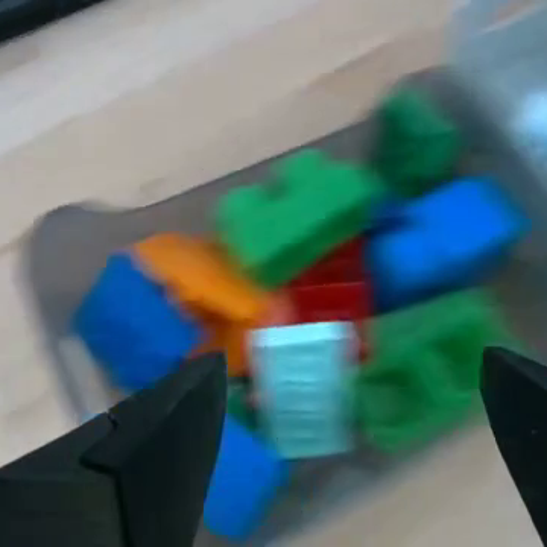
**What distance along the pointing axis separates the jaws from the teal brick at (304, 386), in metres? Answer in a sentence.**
The teal brick at (304, 386) lies ahead of the gripper tips, along the gripper axis, by 0.065 m.

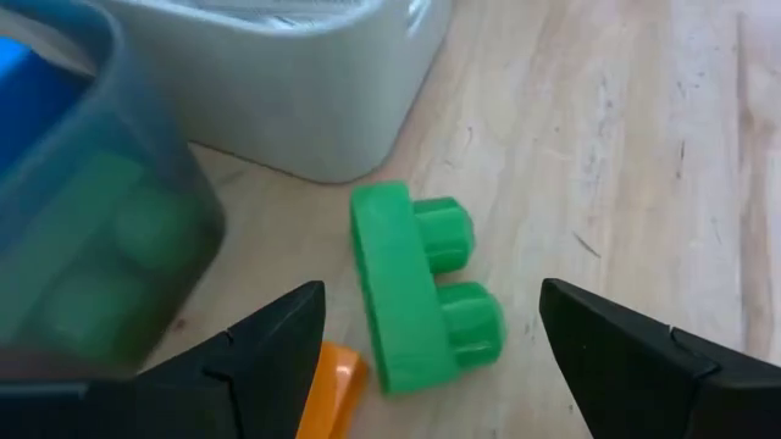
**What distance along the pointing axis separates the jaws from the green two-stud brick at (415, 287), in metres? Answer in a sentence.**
The green two-stud brick at (415, 287) lies ahead of the gripper tips, along the gripper axis, by 0.007 m.

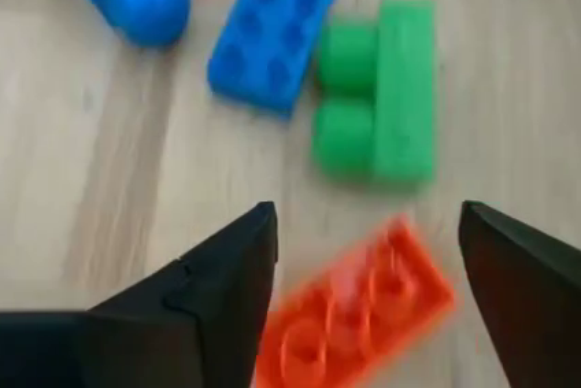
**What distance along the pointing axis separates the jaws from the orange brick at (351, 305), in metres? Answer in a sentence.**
The orange brick at (351, 305) lies ahead of the gripper tips, along the gripper axis, by 0.018 m.

